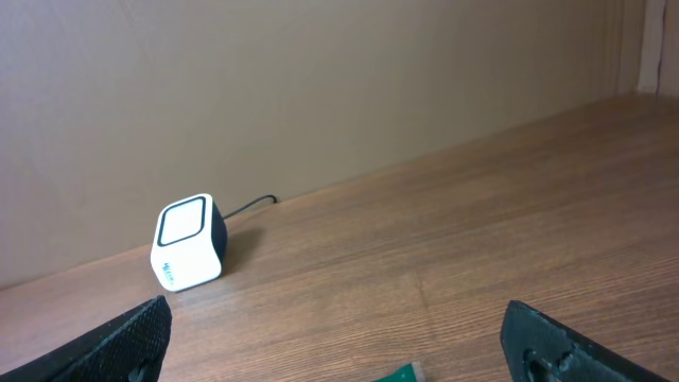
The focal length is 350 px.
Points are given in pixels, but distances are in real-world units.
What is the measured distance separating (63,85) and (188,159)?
0.215 metres

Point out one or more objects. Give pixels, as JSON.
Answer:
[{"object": "thin cable", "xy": [250, 204]}]

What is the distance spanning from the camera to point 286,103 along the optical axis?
1.865 ft

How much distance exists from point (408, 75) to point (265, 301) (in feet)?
1.331

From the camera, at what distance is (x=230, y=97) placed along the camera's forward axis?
559 mm

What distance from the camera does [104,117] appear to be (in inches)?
22.12

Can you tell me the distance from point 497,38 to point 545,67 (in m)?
0.101

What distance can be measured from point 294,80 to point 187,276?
0.336 metres

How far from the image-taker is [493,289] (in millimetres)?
314

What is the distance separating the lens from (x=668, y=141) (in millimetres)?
429

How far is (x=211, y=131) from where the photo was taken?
58.2cm

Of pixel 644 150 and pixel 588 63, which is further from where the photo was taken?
pixel 588 63

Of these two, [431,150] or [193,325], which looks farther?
[431,150]

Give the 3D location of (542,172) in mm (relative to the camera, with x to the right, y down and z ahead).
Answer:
(276, -23, 457)

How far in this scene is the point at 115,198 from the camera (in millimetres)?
626

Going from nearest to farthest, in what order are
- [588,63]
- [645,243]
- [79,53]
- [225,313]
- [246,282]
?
[645,243]
[225,313]
[246,282]
[79,53]
[588,63]

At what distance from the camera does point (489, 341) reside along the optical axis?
27.1cm

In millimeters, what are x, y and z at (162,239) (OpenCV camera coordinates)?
(-244, 70, 482)
